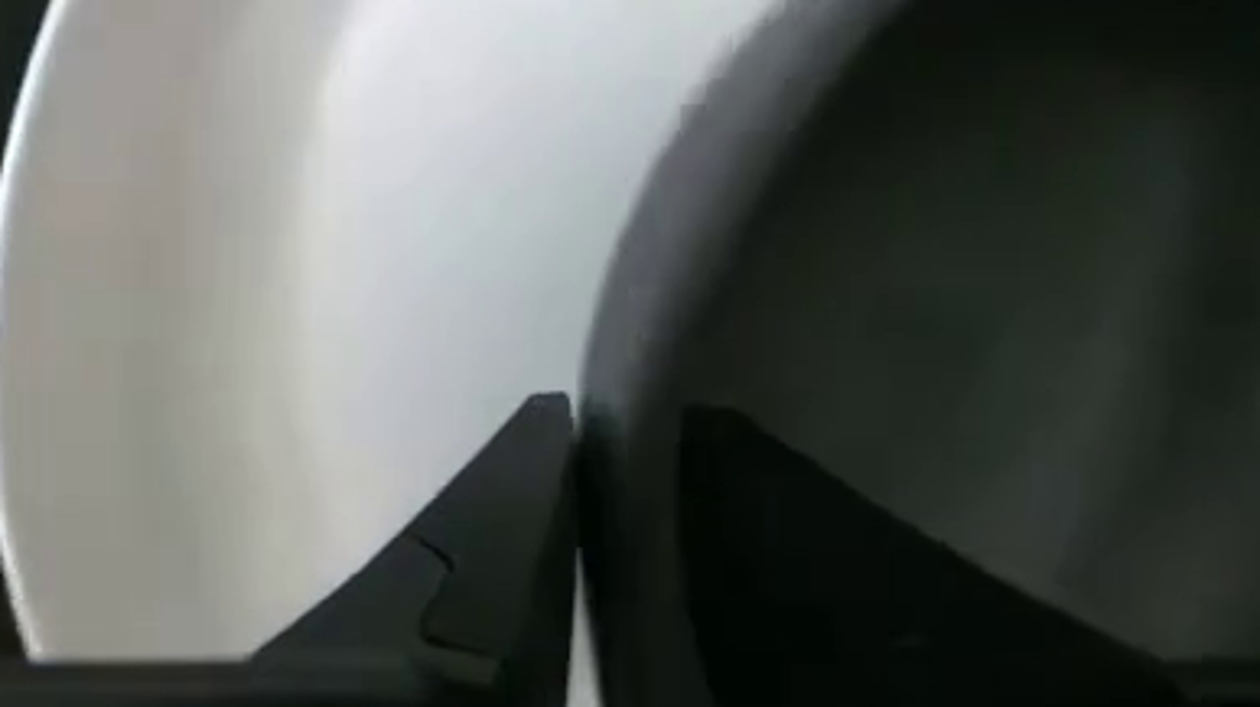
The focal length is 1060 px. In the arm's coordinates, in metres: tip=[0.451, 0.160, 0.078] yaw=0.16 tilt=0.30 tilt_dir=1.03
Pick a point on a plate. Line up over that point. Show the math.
Plate: pixel (330, 86)
Going straight down, the gripper lands at: (541, 345)
Offset right in the image ≈ -0.029 m
Offset up in the image ≈ 0.037 m
Image right, in the arm's axes = (cos(yaw), sin(yaw)) = (cos(0.16), sin(0.16)) = (0.987, 0.159)
Image up, in the arm's axes = (-sin(yaw), cos(yaw)) = (-0.159, 0.987)
Move = offset right × image right + offset up × image up = -0.029 × (0.987, 0.159) + 0.037 × (-0.159, 0.987) = (-0.035, 0.032) m
New position = tip + move = (0.451, 0.160) + (-0.035, 0.032) = (0.416, 0.192) m
Length of the move = √((-0.035)² + 0.032²) = 0.047 m
Lined up to begin with (within 0.02 m)? 0.047 ≥ 0.02, so no
